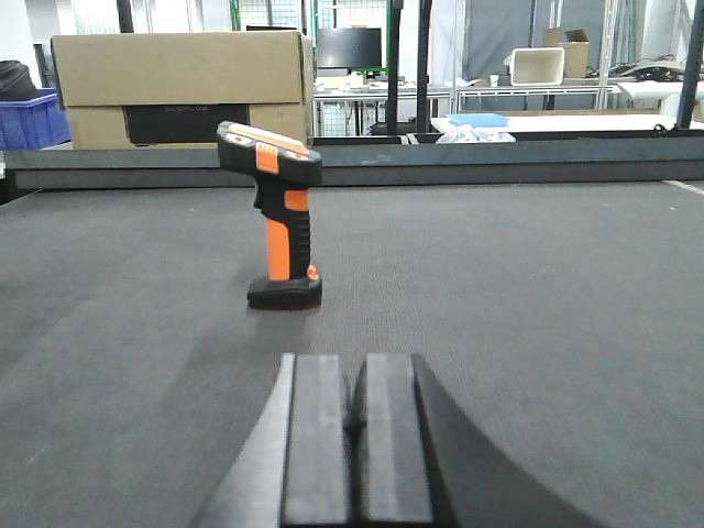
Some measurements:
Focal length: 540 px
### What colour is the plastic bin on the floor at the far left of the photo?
The plastic bin is blue.

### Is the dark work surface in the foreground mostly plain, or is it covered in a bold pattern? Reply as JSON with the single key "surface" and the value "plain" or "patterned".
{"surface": "plain"}

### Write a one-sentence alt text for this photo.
A black and orange handheld device stands upright on a dark tabletop in front of a gripper, with a cardboard box and cluttered workbenches behind it.

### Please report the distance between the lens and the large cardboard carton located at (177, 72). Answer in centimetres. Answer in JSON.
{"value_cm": 98}

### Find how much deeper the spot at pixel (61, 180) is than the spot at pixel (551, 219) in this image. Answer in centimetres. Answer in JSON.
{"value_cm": 21}

